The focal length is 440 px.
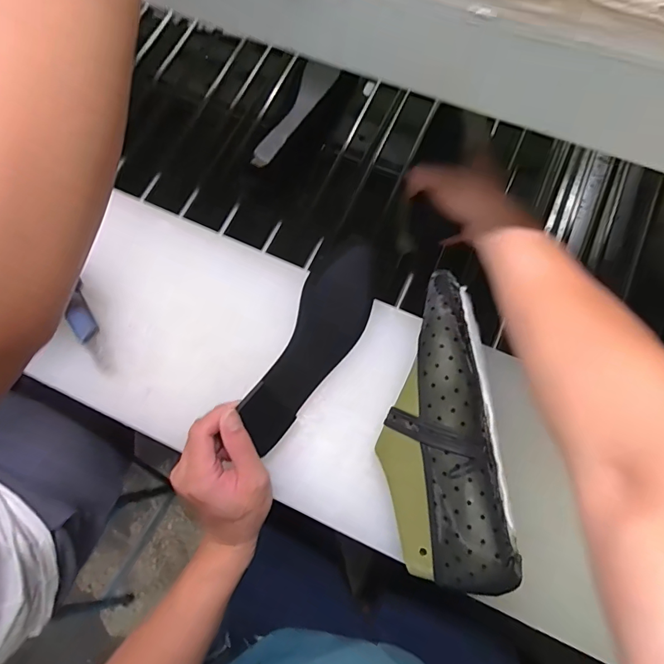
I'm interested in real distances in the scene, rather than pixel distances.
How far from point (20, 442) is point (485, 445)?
564mm

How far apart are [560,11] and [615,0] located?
0.02 meters

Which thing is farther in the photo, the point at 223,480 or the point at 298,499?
the point at 298,499

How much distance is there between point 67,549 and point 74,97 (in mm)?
552

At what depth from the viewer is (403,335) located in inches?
19.44

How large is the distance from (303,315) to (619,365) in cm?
27.1

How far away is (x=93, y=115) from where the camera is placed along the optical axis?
0.750 ft

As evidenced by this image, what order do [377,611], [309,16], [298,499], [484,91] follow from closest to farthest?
[309,16] → [484,91] → [298,499] → [377,611]

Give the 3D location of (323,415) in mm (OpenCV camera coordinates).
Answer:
(-10, 88, 455)

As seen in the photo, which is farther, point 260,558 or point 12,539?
point 260,558

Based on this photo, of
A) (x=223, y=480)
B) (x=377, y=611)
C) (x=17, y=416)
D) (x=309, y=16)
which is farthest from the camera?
(x=377, y=611)

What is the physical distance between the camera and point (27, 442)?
55.5 centimetres

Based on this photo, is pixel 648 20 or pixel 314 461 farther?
pixel 314 461

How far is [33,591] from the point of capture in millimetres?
502

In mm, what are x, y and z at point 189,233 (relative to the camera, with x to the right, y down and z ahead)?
(-180, -122, 547)

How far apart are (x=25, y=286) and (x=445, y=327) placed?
32.3 centimetres

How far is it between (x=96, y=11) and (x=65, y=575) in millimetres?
622

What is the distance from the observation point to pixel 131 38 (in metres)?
0.24

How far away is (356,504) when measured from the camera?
1.440 feet

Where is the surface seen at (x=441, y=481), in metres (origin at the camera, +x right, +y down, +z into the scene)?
(0.091, 0.127, 0.370)

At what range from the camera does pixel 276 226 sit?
597 mm

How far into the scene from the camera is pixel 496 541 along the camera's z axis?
342mm

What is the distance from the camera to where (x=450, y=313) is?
0.41 meters
